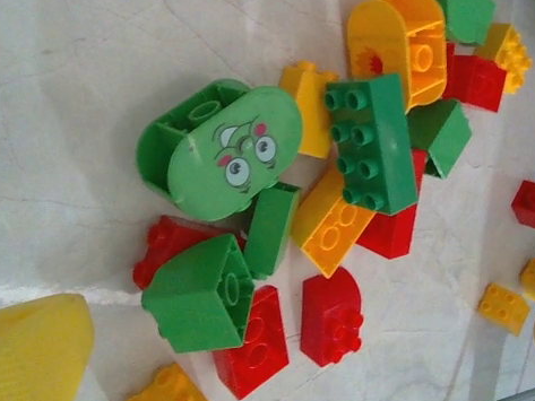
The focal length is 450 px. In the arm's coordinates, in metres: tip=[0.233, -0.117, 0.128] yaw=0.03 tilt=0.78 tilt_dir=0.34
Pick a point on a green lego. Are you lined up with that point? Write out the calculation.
Green lego: at (198, 296)
Spot straight below the gripper: (114, 190)
Offset right in the image ≈ 0.010 m
Offset up in the image ≈ -0.031 m
Image right, in the arm's axes = (cos(yaw), sin(yaw)) = (cos(0.03), sin(0.03)) = (1.000, 0.030)
Image up, in the arm's axes = (-sin(yaw), cos(yaw)) = (-0.030, 1.000)
Move = offset right · image right + offset up · image up = 0.010 · (1.000, 0.030) + (-0.031) · (-0.030, 1.000) = (0.011, -0.031) m
Target = tip + move = (0.233, -0.117) + (0.011, -0.031) = (0.244, -0.148) m
Length of the move = √(0.011² + (-0.031)²) = 0.033 m
Lined up (within 0.02 m)? 0.033 ≥ 0.02, so no
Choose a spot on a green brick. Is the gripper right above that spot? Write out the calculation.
Green brick: at (440, 130)
Spot straight below the gripper: (114, 190)
Offset right in the image ≈ 0.175 m
Offset up in the image ≈ 0.005 m
Image right, in the arm's axes = (cos(yaw), sin(yaw)) = (cos(0.03), sin(0.03)) = (1.000, 0.030)
Image up, in the arm's axes = (-sin(yaw), cos(yaw)) = (-0.030, 1.000)
Move = offset right · image right + offset up · image up = 0.175 · (1.000, 0.030) + 0.005 · (-0.030, 1.000) = (0.175, 0.010) m
Target = tip + move = (0.233, -0.117) + (0.175, 0.010) = (0.408, -0.107) m
Length of the move = √(0.175² + 0.010²) = 0.175 m
Lined up (within 0.02 m)? 0.175 ≥ 0.02, so no
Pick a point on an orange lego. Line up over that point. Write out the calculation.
Orange lego: at (505, 307)
Spot straight below the gripper: (114, 190)
Offset right in the image ≈ 0.327 m
Offset up in the image ≈ -0.189 m
Image right, in the arm's axes = (cos(yaw), sin(yaw)) = (cos(0.03), sin(0.03)) = (1.000, 0.030)
Image up, in the arm's axes = (-sin(yaw), cos(yaw)) = (-0.030, 1.000)
Move = offset right · image right + offset up · image up = 0.327 · (1.000, 0.030) + (-0.189) · (-0.030, 1.000) = (0.333, -0.179) m
Target = tip + move = (0.233, -0.117) + (0.333, -0.179) = (0.566, -0.296) m
Length of the move = √(0.333² + (-0.179)²) = 0.378 m
Lined up before moving (within 0.02 m)? 0.378 ≥ 0.02, so no
